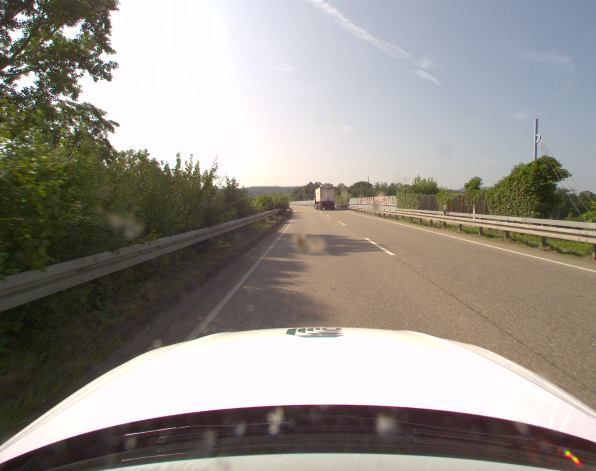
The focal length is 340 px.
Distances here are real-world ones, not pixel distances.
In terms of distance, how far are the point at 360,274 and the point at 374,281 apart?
0.75m

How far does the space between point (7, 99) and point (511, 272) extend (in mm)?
8632

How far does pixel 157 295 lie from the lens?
17.2 ft

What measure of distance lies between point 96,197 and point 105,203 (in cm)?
25

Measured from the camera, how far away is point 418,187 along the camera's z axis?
111ft

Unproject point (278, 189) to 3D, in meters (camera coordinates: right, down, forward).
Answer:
(-1.87, -4.53, 33.05)

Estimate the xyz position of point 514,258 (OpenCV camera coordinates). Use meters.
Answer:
(5.68, 0.57, 8.80)

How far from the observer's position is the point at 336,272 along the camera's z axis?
24.6 ft

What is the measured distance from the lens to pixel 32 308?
147 inches

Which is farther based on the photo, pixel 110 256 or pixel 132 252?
pixel 132 252

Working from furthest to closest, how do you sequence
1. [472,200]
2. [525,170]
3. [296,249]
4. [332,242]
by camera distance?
[472,200], [525,170], [332,242], [296,249]

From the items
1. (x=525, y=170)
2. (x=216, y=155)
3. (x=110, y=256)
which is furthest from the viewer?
(x=525, y=170)

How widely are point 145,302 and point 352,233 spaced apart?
12.6 metres

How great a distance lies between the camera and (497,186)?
18642 mm

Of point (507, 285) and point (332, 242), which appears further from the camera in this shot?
point (332, 242)

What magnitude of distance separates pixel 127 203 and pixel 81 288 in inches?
45.2

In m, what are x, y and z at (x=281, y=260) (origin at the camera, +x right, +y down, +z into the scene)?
(-0.42, 0.63, 8.96)

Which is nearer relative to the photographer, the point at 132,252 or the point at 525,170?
the point at 132,252

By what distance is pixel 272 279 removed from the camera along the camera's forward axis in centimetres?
690

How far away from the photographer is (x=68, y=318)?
3.77 metres

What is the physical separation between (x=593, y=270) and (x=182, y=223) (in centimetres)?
877

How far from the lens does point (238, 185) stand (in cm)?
1429

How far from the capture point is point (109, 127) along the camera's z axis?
1269 inches
